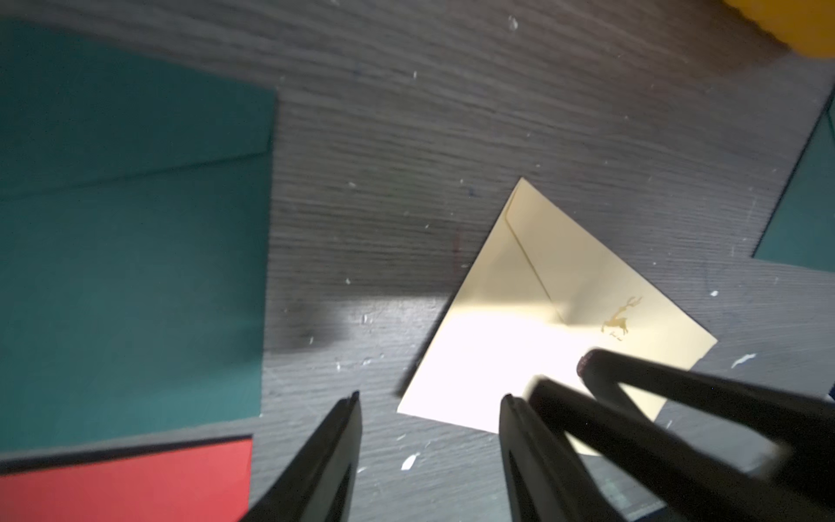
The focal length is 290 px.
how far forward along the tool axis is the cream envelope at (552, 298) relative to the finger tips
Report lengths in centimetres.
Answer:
6.0 centimetres
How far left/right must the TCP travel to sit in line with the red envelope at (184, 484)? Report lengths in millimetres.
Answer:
left: 89 millimetres
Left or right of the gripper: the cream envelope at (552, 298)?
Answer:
right
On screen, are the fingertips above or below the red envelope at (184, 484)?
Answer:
above
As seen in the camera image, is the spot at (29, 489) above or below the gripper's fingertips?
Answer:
below
